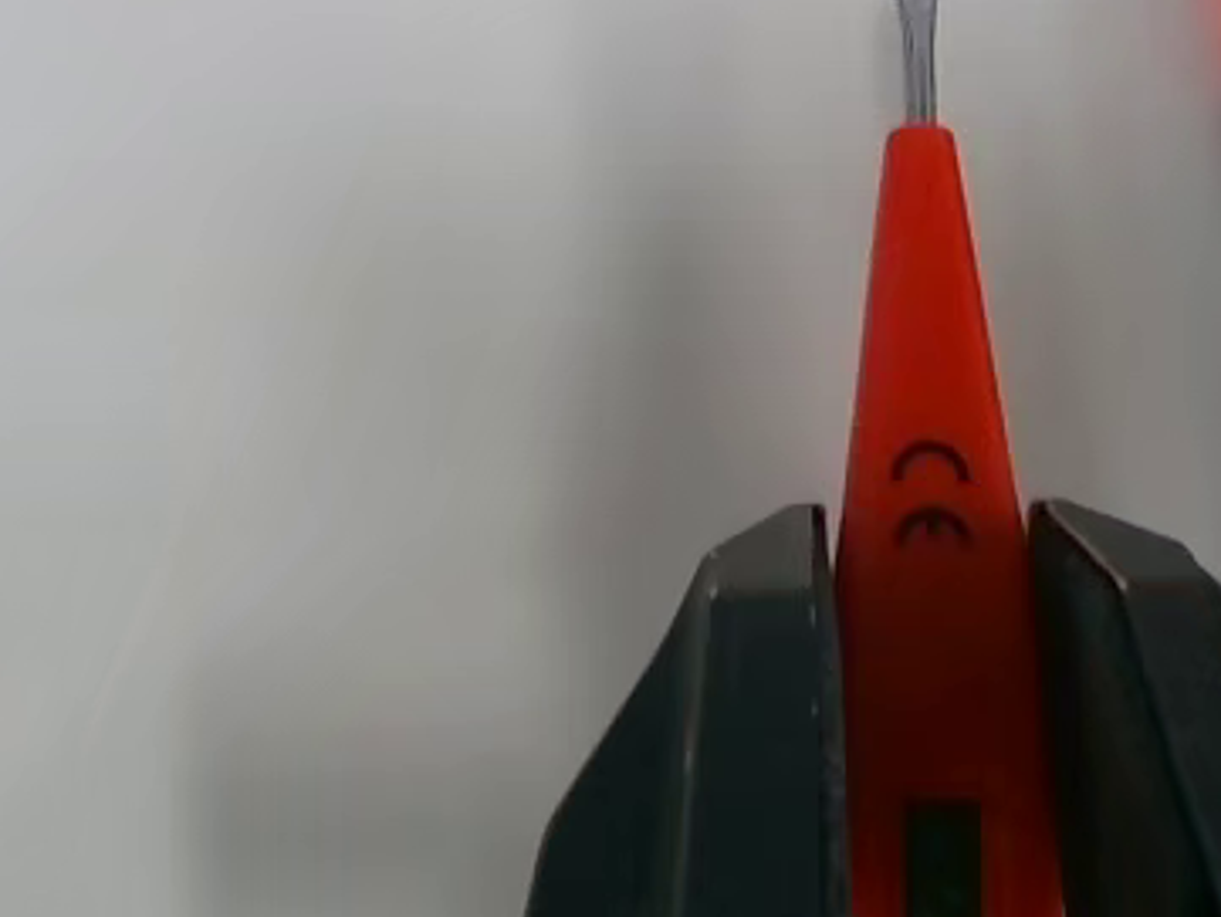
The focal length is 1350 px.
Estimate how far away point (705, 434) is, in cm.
11.8
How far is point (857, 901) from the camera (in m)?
0.083
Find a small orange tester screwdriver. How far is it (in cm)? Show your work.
Pixel: (925, 343)
Edge pixels: (837, 593), (1029, 593)
Size in the image = 1029 - 837 = 192 px
Real size ≈ 1.3 cm
Distance from the camera = focal length * real size / size in the image = 1350 * 1.3 / 192 = 9.1 cm
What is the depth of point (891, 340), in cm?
10.0
